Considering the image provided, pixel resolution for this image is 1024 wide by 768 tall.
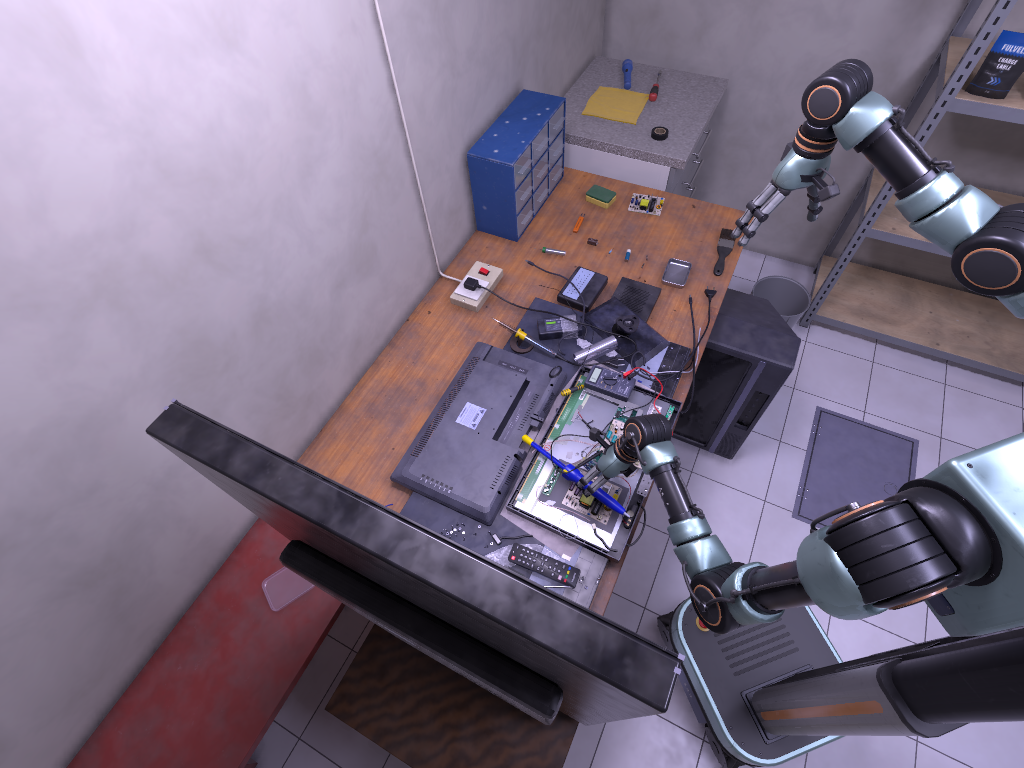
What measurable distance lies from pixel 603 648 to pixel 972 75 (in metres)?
2.205

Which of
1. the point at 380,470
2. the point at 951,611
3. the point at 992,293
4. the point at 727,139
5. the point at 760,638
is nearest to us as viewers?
the point at 951,611

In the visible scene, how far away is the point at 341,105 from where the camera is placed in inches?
43.91

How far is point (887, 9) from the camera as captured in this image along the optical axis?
183.7cm

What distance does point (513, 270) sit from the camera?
174.6 centimetres

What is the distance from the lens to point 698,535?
913mm

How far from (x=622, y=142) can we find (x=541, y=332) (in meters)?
0.925

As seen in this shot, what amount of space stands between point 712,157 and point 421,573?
8.601 feet

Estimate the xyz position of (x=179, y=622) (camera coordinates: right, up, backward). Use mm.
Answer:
(-764, -548, -1209)

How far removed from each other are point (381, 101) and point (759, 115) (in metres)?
1.818

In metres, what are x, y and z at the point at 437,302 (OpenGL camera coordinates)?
(-0.239, 0.261, -1.686)

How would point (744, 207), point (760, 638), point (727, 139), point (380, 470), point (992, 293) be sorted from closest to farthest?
point (992, 293) → point (380, 470) → point (760, 638) → point (727, 139) → point (744, 207)

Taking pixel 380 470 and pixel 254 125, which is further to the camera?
pixel 380 470

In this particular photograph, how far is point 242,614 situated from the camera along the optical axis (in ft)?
3.973

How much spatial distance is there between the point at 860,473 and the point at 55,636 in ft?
8.200

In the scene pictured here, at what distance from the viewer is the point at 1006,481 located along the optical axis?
567mm

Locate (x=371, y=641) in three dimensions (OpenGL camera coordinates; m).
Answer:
(-0.360, -0.660, -1.348)

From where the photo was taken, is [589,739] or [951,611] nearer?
[951,611]

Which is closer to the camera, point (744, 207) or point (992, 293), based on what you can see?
point (992, 293)

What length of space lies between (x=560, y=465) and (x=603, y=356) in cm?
38.9

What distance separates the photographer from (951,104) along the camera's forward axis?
1.621 metres

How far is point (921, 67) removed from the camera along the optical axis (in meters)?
1.916

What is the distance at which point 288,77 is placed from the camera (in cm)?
97.6
